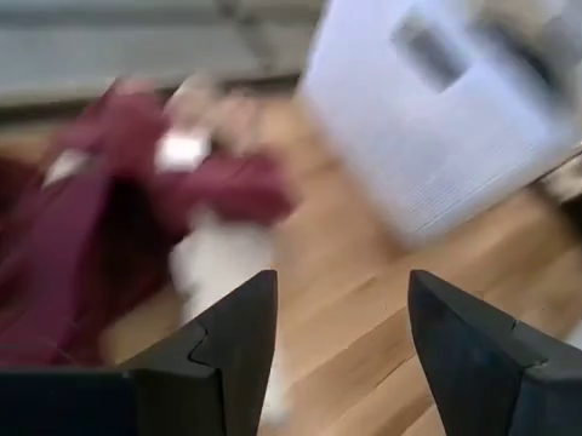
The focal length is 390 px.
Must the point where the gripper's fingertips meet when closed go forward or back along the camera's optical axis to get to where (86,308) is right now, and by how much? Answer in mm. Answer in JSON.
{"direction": "forward", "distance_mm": 135}

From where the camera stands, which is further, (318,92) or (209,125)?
(318,92)

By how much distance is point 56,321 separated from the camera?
0.790 ft

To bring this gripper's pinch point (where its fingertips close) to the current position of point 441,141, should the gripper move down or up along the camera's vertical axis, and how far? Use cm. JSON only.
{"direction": "up", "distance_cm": 9.2}

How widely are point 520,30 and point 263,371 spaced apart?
680mm

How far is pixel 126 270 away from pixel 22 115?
208mm

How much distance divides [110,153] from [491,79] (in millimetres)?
304

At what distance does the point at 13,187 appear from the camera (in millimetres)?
328

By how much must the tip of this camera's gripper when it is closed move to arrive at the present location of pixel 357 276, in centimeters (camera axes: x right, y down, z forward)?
(5.5, 4.3, 30.7)

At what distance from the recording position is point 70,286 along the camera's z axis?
9.51 inches

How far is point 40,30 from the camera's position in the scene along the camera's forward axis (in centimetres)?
155.5

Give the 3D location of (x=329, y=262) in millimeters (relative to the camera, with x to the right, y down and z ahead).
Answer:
(41, 47, 413)

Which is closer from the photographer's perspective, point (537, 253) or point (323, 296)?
point (323, 296)

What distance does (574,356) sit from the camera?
2.33 inches

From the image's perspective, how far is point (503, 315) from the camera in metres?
0.076

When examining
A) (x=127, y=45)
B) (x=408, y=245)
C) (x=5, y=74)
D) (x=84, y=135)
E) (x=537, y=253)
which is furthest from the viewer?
(x=127, y=45)

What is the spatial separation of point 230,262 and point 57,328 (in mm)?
133

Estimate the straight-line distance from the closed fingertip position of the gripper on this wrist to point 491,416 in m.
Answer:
0.049

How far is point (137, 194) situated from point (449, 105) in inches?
10.59

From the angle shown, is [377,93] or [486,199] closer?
[486,199]

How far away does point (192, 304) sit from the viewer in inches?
11.63

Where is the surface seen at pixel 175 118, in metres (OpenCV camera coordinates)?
(-0.113, -0.098, 0.393)

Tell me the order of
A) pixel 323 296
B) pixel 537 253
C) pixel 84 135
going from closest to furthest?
pixel 84 135, pixel 323 296, pixel 537 253

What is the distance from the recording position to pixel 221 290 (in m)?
0.313

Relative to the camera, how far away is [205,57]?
1.819 metres

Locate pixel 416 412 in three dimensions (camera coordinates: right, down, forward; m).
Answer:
(0.117, 0.182, 0.357)

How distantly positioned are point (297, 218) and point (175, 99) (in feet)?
0.578
